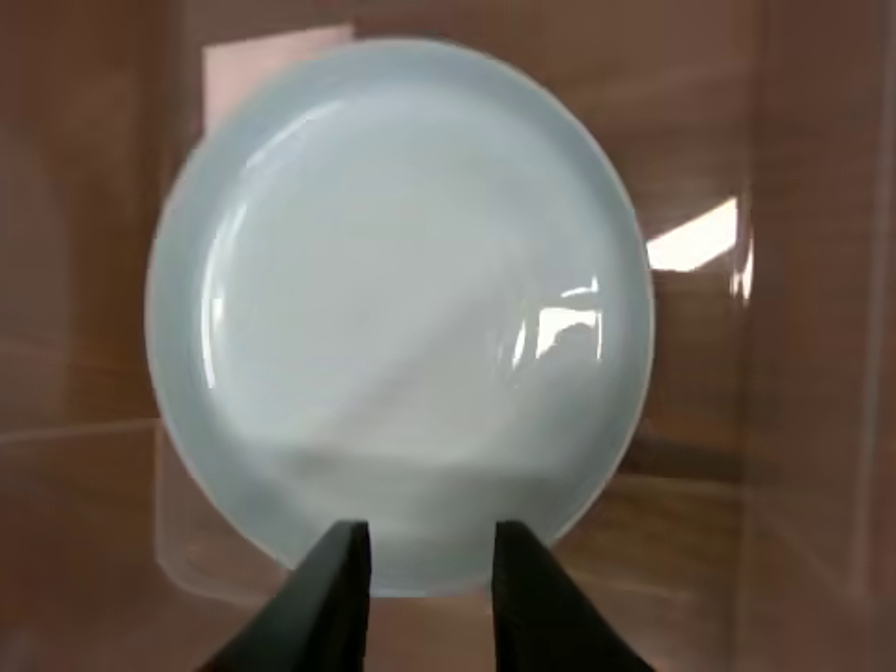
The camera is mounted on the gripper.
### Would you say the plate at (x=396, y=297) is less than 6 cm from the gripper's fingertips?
No.

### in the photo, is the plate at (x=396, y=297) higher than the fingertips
Yes.

